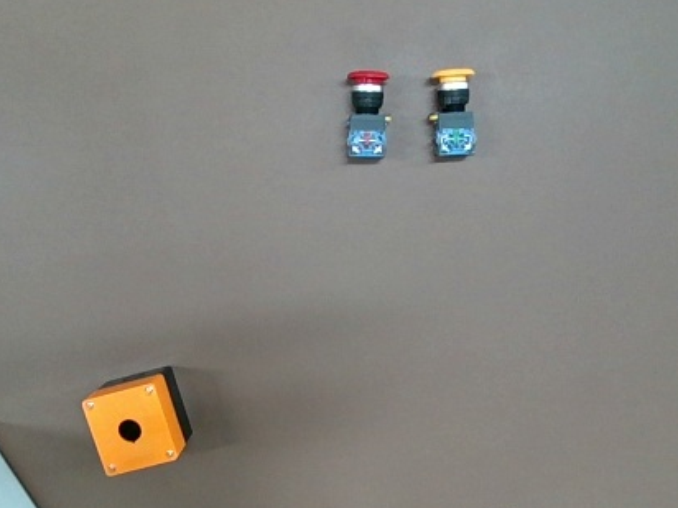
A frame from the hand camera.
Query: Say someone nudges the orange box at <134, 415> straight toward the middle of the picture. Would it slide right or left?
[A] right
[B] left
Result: A
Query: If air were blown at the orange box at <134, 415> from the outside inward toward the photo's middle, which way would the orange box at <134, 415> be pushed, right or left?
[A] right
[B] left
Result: A
